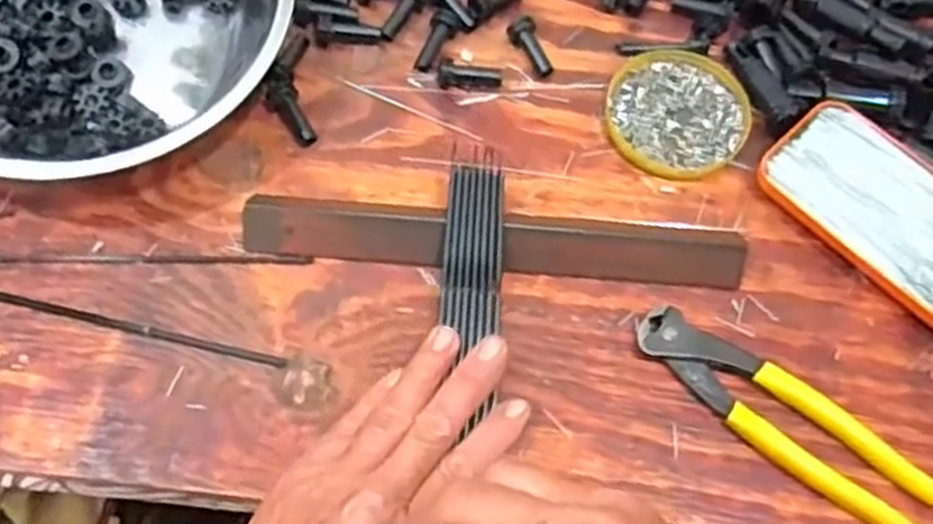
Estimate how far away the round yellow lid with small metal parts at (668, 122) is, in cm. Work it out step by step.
Endpoints: (602, 114), (753, 114)
True size: about 8.9 cm
Size in the image = 753 - 602 = 151 px
Focal length: about 860 px
Distance = focal length * true size / size in the image = 860 * 8.9 / 151 = 50.7 cm
